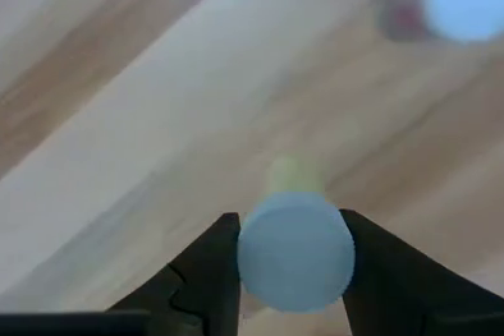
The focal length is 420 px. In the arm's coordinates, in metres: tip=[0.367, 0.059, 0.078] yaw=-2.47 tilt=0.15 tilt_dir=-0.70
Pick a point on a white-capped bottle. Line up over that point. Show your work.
White-capped bottle: at (296, 249)
Spot straight below the gripper: (285, 232)
Offset right in the image ≈ 0.001 m
Offset up in the image ≈ 0.004 m
Image right, in the arm's axes = (cos(yaw), sin(yaw)) = (cos(-2.47), sin(-2.47)) = (-0.783, -0.622)
Image up, in the arm's axes = (-sin(yaw), cos(yaw)) = (0.622, -0.783)
Move = offset right × image right + offset up × image up = 0.001 × (-0.783, -0.622) + 0.004 × (0.622, -0.783) = (0.002, -0.004) m
Target = tip + move = (0.367, 0.059) + (0.002, -0.004) = (0.369, 0.055) m
Distance to move = √(0.002² + (-0.004)²) = 0.004 m
Lined up to begin with (within 0.02 m)? 0.004 < 0.02, so yes
